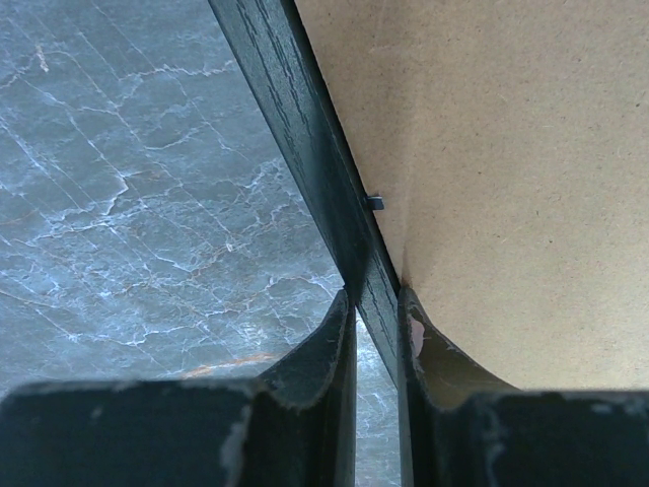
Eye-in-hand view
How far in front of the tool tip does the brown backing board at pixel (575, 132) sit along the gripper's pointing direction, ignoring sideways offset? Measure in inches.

About 0.6 inches.

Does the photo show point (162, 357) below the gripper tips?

Yes.

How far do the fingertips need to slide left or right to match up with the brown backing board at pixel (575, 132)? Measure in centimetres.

For the brown backing board at pixel (575, 132): 5.3 centimetres to the right.

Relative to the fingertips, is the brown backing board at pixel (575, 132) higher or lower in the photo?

The brown backing board at pixel (575, 132) is higher in the photo.

